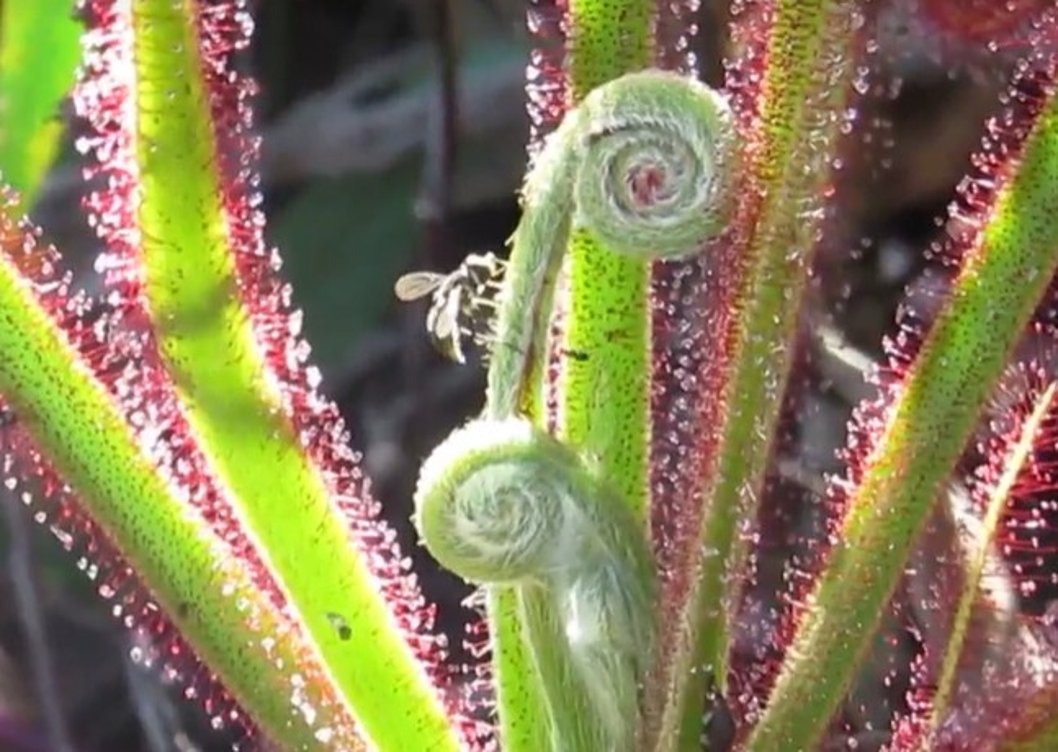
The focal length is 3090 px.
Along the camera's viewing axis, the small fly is 5.3 in out.
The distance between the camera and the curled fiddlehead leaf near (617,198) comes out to 4.9 in.
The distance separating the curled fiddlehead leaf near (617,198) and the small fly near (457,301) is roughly 0.5 in.
